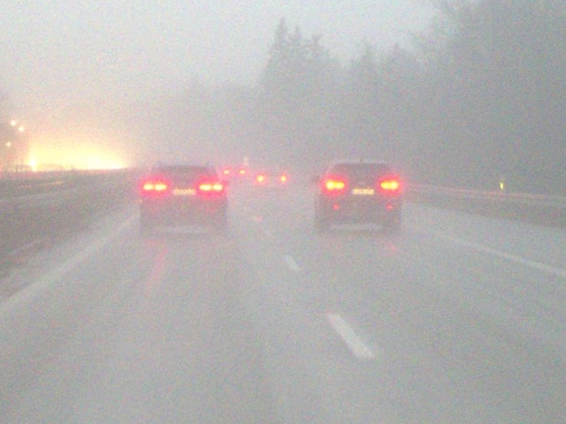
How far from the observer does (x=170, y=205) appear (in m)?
55.6

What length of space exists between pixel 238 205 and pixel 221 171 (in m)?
0.81

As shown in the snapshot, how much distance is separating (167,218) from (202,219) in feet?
2.42

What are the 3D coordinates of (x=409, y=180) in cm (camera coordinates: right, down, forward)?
(282, -69, 5958)

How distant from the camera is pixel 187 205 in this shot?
55.6 metres

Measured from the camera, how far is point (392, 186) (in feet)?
195

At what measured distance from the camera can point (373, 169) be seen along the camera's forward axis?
195 ft

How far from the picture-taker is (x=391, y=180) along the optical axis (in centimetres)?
5944

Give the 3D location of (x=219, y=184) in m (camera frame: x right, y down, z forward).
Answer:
(-1.32, -0.57, 55.67)

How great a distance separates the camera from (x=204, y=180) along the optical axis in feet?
182

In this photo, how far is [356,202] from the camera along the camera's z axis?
59.5 meters

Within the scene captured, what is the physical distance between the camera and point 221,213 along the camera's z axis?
55.8m

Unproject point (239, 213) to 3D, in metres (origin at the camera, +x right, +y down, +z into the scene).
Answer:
(-0.92, 0.04, 55.58)

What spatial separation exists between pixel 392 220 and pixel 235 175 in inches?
221

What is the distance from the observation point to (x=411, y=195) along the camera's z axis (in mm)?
59580
